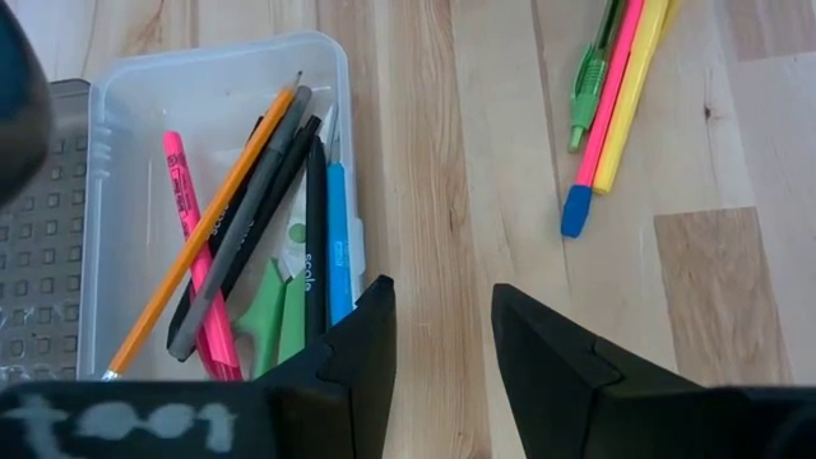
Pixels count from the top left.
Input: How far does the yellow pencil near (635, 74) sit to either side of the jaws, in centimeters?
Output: 10.1 cm right.
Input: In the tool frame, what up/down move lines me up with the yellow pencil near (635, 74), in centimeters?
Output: 6.0 cm up.
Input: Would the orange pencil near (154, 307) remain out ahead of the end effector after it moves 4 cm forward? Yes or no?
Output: Yes.
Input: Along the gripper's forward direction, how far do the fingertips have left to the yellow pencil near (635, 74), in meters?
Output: 0.122 m.
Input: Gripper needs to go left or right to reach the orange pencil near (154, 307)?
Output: Left.
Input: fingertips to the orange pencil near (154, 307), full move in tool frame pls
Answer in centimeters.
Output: 13.0 cm left, 4.3 cm down, 7.1 cm forward.
